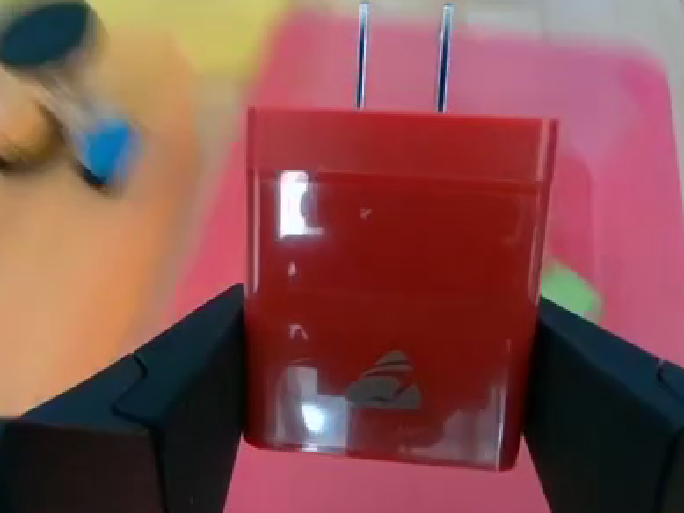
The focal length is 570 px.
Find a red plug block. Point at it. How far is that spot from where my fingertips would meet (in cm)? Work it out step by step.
Where the fingertips would meet: pixel (374, 310), depth ≈ 11.0 cm
Red plug block: pixel (391, 285), depth ≈ 8.4 cm
Forward = object depth − fingertip depth = 8.4 − 11.0 = -2.6 cm
Right of the fingertips ≈ 0.0 cm
Down from the fingertips ≈ -0.8 cm
Total distance = √(forward² + right² + down²) = √((-2.6)² + 0.0² + (-0.8)²) = 2.7 cm
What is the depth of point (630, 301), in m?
0.269
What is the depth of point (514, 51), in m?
0.278
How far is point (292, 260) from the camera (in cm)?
8.5
